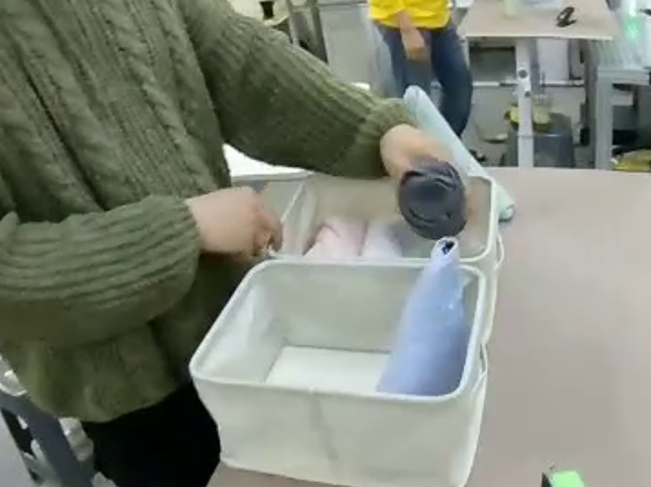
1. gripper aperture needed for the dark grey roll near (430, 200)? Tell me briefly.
I'd estimate 91 millimetres.
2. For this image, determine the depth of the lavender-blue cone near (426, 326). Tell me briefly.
663 millimetres or so.
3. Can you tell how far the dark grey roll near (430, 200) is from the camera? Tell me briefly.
About 832 millimetres.
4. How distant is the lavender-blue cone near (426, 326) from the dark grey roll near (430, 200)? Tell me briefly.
roughly 236 millimetres
